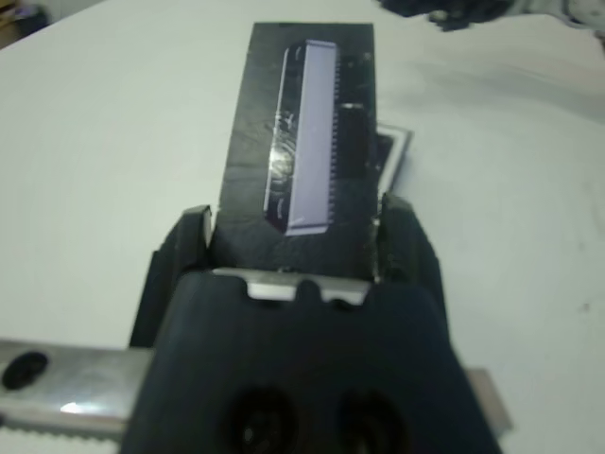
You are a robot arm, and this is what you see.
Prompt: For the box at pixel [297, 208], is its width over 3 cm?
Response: Yep.

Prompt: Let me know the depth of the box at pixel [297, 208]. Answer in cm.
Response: 9.8

